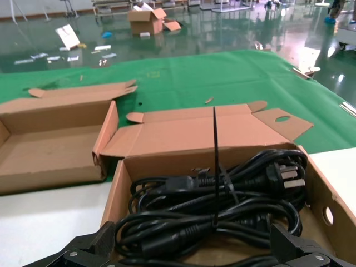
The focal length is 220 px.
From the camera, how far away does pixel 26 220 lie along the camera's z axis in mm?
291

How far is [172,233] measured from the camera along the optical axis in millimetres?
206

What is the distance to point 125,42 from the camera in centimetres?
382.1

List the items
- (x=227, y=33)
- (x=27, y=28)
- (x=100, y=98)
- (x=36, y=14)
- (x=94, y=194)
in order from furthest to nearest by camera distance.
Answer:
(x=36, y=14) → (x=27, y=28) → (x=227, y=33) → (x=100, y=98) → (x=94, y=194)

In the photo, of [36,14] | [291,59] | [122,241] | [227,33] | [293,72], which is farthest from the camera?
[36,14]

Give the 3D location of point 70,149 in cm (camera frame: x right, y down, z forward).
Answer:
(-20.7, 2.9, 41.3)

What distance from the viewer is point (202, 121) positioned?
17.46 inches

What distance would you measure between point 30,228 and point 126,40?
13.718 ft

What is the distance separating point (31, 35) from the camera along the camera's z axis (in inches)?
185.33

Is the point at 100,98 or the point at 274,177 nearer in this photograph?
the point at 274,177

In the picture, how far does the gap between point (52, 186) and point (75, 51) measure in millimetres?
3862

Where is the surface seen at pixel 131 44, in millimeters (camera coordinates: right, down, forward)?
(-803, -1548, 3703)

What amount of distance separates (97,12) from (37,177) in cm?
669.6

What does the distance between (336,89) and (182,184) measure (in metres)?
2.609

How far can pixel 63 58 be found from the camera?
3309 mm

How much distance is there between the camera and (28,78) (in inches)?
29.10

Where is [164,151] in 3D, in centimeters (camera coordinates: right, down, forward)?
(-2.0, 2.4, 30.9)

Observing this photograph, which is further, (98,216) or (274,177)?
(98,216)

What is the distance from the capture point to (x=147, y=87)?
0.620 m

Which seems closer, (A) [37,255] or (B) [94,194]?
(A) [37,255]

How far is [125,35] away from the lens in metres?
4.214

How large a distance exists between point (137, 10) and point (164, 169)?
4256 mm

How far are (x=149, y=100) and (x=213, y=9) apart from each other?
635.5cm
